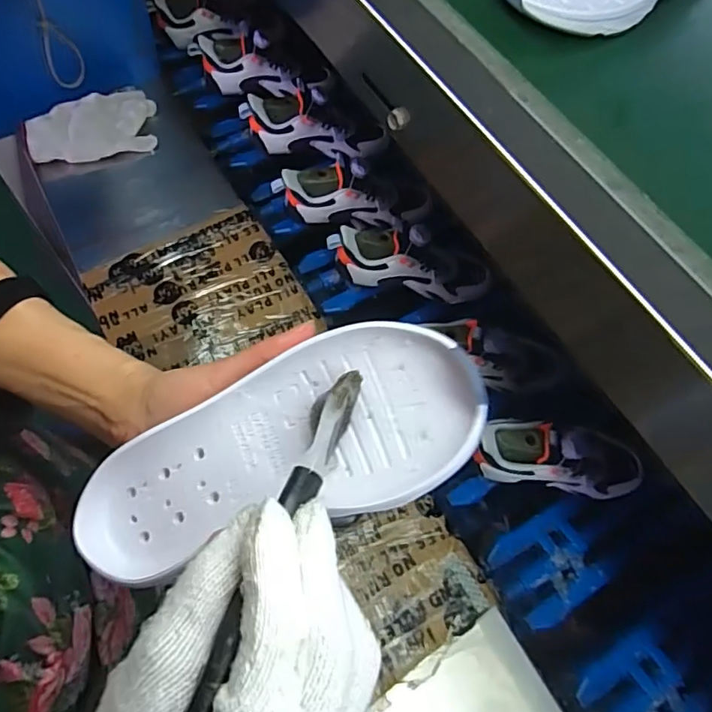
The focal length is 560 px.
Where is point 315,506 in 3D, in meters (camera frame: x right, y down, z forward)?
(-0.018, 0.061, 0.238)

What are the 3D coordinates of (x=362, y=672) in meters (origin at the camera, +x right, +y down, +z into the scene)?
(0.001, 0.118, 0.227)

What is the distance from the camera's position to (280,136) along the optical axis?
774 mm

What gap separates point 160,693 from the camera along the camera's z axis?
0.21 meters

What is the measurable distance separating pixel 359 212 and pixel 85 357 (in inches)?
19.82

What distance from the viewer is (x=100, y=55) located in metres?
0.77

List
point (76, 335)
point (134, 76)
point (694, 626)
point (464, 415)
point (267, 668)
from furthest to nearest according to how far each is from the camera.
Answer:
point (134, 76)
point (694, 626)
point (76, 335)
point (464, 415)
point (267, 668)

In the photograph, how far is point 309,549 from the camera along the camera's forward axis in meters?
0.23

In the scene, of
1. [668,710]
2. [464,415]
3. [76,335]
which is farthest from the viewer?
[668,710]

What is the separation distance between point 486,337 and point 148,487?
435 millimetres

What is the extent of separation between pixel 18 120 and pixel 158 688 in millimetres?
811

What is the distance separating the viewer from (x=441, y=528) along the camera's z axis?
2.077 feet

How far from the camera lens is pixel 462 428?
10.24 inches

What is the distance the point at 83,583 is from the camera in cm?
38.1

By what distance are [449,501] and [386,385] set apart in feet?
1.44

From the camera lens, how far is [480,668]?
23.49 inches

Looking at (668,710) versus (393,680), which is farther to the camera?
(668,710)

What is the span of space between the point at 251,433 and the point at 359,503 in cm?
6.8

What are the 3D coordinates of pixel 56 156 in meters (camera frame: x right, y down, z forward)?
(-0.414, -0.275, 0.712)

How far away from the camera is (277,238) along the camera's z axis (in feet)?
2.57

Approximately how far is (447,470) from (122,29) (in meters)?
0.81

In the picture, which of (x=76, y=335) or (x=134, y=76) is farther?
(x=134, y=76)

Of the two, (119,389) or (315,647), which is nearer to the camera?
(315,647)
